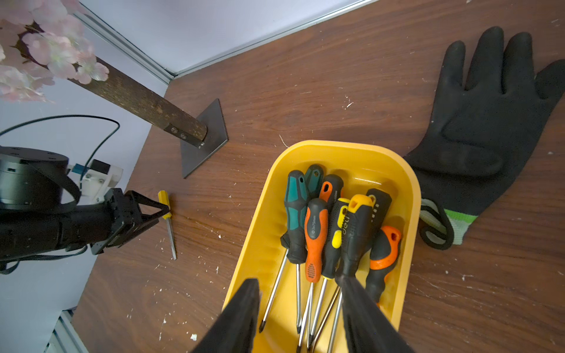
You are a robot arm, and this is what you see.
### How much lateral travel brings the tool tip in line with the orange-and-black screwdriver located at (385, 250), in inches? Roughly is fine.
3 in to the right

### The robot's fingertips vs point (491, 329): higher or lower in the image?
Higher

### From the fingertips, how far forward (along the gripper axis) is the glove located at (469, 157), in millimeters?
Roughly 118 mm

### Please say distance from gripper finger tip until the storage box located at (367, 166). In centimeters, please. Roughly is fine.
Roughly 16 cm

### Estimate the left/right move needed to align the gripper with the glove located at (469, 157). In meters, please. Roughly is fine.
0.17 m to the right

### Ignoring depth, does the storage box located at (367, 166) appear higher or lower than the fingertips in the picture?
Higher

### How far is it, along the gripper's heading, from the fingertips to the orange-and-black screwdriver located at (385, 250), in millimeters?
Roughly 86 mm

